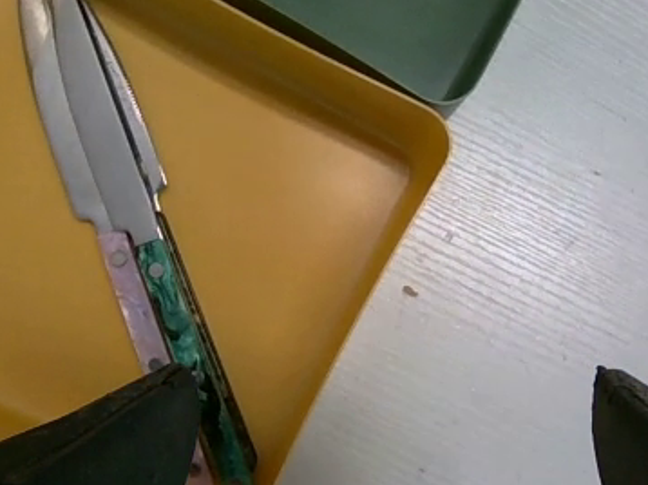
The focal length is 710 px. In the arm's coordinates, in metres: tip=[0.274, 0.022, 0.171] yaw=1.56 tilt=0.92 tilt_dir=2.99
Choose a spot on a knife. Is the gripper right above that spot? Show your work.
Knife: pixel (114, 142)
Going straight down, the gripper lands at: (342, 352)
Offset right in the picture ≈ -0.093 m
Offset up in the picture ≈ 0.087 m
Picture right, in the arm's axes = (cos(yaw), sin(yaw)) = (cos(1.56), sin(1.56)) = (0.011, 1.000)
Picture up, in the arm's axes = (-sin(yaw), cos(yaw)) = (-1.000, 0.011)
Move = offset right · picture right + offset up · picture up = -0.093 · (0.011, 1.000) + 0.087 · (-1.000, 0.011) = (-0.088, -0.092) m
New position = tip + move = (0.274, 0.022) + (-0.088, -0.092) = (0.186, -0.070) m
Length of the move = √((-0.088)² + (-0.092)²) = 0.127 m
Lined up (within 0.02 m)? 0.127 ≥ 0.02, so no
